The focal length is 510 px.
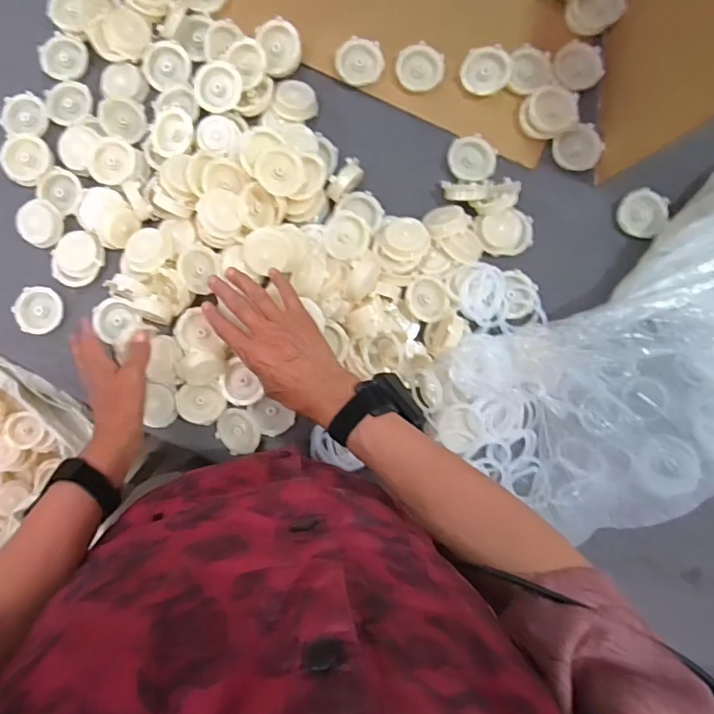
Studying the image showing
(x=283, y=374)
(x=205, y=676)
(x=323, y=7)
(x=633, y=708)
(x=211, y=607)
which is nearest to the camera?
(x=205, y=676)

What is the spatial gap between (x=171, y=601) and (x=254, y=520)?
0.248 feet

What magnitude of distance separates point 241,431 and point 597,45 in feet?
2.211

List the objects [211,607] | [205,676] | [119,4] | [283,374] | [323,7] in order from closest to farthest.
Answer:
1. [205,676]
2. [211,607]
3. [283,374]
4. [119,4]
5. [323,7]

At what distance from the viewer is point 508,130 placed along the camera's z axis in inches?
27.15

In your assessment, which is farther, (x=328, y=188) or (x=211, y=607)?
(x=328, y=188)

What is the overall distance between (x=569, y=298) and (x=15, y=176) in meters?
0.739

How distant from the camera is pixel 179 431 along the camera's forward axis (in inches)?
24.65

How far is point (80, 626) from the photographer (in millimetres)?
203

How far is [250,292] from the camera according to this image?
1.676 ft

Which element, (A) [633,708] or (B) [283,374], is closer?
(A) [633,708]

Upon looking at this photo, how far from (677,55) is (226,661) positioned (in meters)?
0.654

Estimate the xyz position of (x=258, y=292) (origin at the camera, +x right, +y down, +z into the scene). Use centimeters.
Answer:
(-10.3, -6.6, 51.0)

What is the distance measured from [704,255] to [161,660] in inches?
26.09

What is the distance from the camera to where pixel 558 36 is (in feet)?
2.283

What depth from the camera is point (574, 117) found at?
0.670m

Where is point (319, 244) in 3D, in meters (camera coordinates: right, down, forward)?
(-0.050, -0.138, 0.625)

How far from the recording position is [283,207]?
0.609 m

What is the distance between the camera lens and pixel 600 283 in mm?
722

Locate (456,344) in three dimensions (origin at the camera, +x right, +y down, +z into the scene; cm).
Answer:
(11.0, -1.6, 62.5)

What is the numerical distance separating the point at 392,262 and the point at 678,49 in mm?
338

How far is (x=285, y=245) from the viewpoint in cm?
58.0

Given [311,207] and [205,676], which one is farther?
[311,207]
